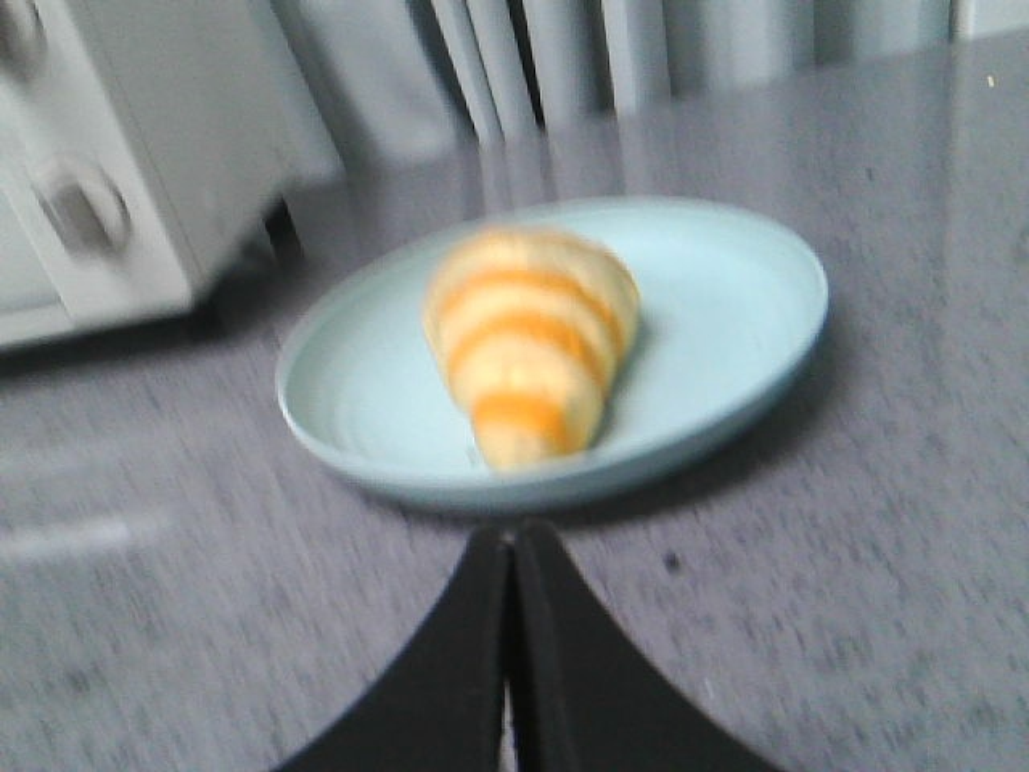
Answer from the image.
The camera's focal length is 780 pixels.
foreground pick, the pale blue plate vs the bread: The bread
the bread grasp width: 79 mm
range the pale blue plate at column 733, row 290 to the bread at column 531, row 312: 101 mm
